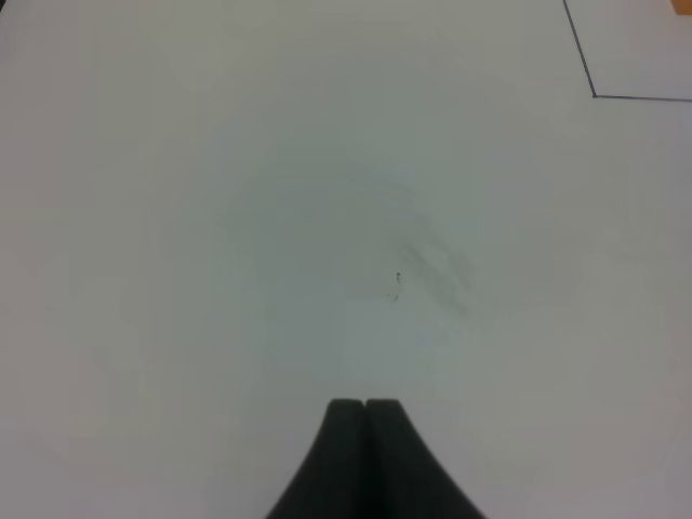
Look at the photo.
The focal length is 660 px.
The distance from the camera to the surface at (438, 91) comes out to 50 cm.
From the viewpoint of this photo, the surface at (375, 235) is 43 cm away.
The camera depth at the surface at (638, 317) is 40 cm.
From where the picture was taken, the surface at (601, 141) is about 48 cm away.
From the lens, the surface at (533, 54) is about 53 cm away.
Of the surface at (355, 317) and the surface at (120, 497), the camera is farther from the surface at (355, 317).
